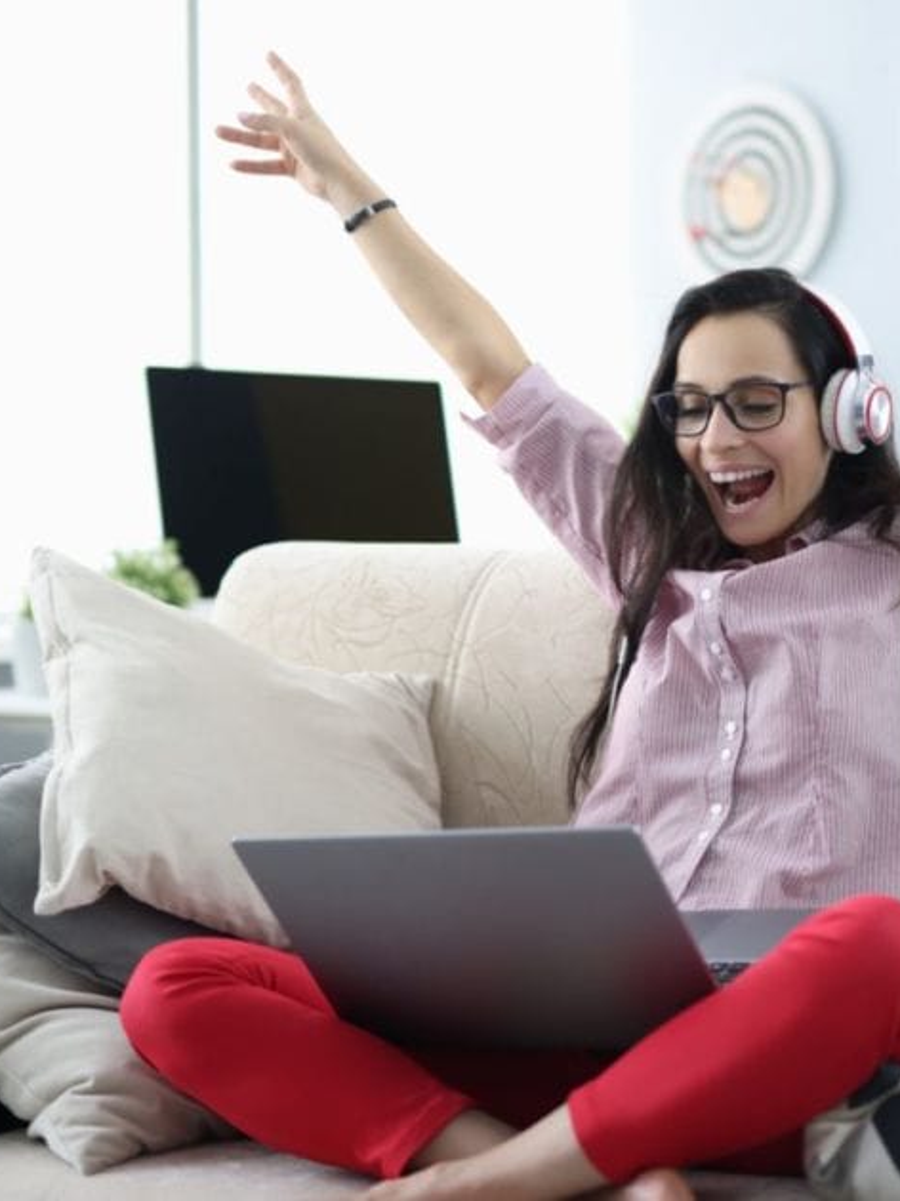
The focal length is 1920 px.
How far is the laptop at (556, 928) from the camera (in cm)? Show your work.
Opposite edges: (268, 909), (807, 913)
Physical size: about 36.1 cm
Size in the image = sqrt((807 - 268)^2 + (913 - 909)^2) = 539 px
Depth = focal length * physical size / size in the image = 1920 * 36.1 / 539 = 128.6 cm
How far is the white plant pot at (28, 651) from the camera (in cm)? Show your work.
Opposite edges: (23, 615), (30, 696)
Physical size: about 11.9 cm
Size in the image = sqrt((30 - 23)^2 + (696 - 615)^2) = 81 px
Depth = focal length * physical size / size in the image = 1920 * 11.9 / 81 = 282.1 cm
